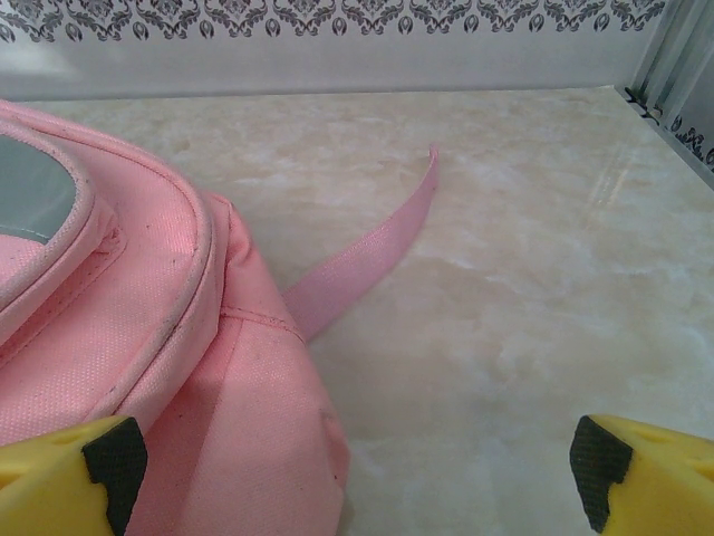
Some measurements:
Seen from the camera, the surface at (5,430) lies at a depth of 95 mm.
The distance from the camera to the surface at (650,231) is 264 mm.
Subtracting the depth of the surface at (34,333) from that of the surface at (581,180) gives 189 mm.
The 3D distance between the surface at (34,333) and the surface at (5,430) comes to 26 mm.
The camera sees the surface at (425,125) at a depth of 353 mm.
